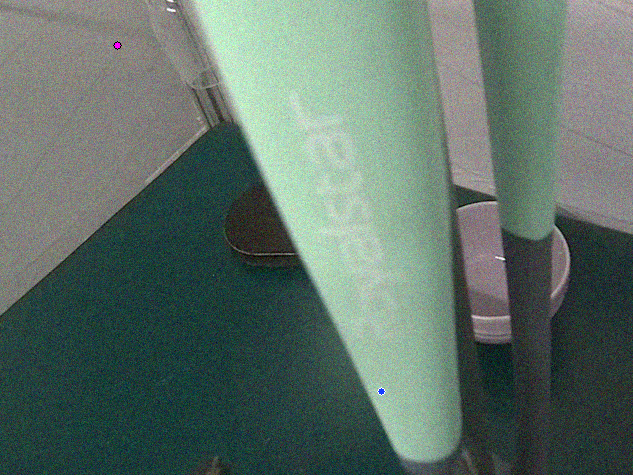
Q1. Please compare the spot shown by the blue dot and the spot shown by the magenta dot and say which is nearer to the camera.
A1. spot shown by the blue dot

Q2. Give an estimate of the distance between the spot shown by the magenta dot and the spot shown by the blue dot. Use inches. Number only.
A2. 27.1

